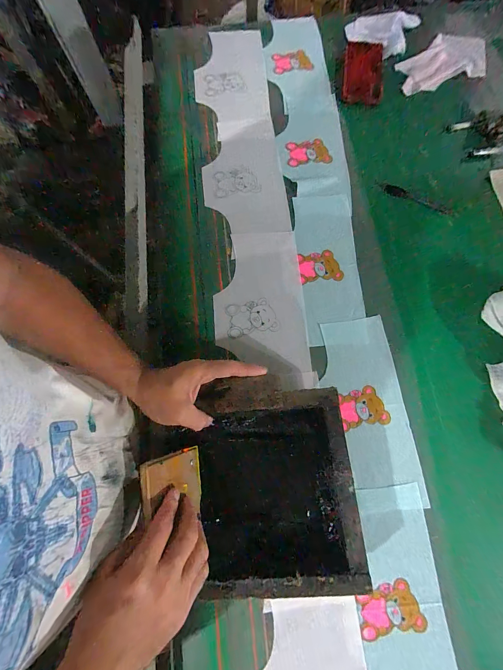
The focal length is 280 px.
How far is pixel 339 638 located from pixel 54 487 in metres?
0.411

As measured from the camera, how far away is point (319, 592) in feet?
1.096

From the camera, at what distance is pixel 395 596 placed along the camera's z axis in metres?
0.381

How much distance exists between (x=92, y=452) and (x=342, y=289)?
0.431 meters

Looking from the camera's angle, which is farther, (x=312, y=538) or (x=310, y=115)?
(x=310, y=115)

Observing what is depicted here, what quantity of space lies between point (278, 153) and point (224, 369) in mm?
462

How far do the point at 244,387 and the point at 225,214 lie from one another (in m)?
0.342

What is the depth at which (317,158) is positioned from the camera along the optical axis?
563 millimetres

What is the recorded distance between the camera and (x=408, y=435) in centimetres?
42.9

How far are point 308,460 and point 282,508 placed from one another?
0.070 meters

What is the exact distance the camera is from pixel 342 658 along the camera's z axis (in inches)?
14.52

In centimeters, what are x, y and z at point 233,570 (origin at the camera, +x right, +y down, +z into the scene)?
(-2.3, 29.2, 35.1)

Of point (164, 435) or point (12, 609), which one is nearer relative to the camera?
point (12, 609)

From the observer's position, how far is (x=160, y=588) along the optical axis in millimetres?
269

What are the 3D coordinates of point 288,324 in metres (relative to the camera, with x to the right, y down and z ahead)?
(0.062, -0.017, 0.475)

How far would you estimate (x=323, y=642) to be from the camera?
37.4 cm

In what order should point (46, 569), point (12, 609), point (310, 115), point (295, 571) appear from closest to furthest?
point (12, 609), point (46, 569), point (295, 571), point (310, 115)

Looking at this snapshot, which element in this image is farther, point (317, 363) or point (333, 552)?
point (317, 363)

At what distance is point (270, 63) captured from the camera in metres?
0.613

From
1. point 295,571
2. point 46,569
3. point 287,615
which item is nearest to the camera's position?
point 46,569

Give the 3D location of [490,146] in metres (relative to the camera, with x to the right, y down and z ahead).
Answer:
(0.479, -0.379, 0.568)

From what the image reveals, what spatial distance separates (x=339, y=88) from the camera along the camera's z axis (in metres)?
0.601

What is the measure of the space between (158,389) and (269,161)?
48.6 cm
